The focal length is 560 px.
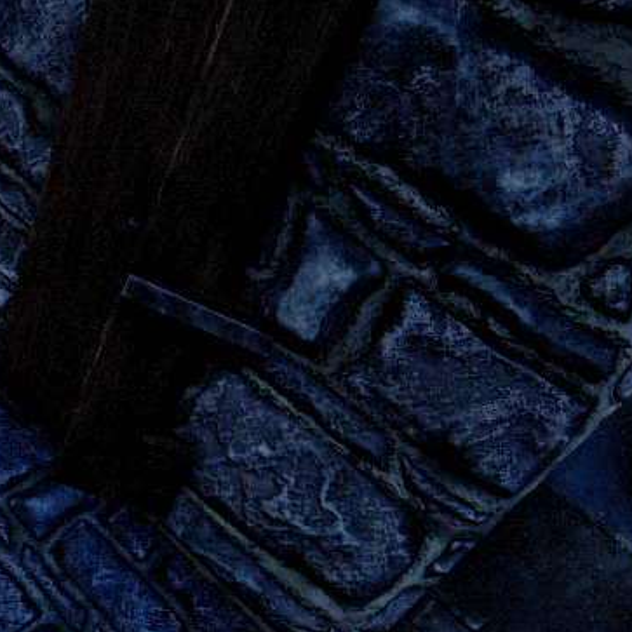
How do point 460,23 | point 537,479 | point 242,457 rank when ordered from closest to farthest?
1. point 460,23
2. point 537,479
3. point 242,457

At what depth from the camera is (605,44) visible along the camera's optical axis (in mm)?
1093

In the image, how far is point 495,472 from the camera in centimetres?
139

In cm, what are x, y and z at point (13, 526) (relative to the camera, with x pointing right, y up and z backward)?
(-102, -71, -180)

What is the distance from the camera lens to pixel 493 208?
1241mm

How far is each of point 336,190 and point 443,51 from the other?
38 cm

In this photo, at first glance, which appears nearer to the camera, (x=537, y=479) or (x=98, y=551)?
(x=537, y=479)

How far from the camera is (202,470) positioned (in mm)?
1811

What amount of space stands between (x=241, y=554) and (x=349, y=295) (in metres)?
0.99

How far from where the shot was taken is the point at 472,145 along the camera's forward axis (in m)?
1.23

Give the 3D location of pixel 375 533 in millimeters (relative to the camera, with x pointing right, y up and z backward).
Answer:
(164, -616, -1566)

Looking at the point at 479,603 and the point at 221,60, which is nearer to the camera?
the point at 221,60

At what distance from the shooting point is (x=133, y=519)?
6.70 feet

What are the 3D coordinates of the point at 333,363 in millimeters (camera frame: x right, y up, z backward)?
(44, -129, -1502)

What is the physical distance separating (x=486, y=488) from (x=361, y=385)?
1.32ft

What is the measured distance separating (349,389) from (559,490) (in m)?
0.71

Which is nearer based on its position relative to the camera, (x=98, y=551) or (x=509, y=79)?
(x=509, y=79)

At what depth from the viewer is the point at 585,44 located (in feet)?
3.63

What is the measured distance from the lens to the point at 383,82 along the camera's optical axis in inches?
50.5

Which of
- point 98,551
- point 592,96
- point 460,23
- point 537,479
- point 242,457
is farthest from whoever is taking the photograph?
point 98,551

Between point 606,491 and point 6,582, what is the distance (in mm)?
1892

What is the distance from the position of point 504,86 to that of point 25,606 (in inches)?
75.1

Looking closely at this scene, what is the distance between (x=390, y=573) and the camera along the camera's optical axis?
1.59 m
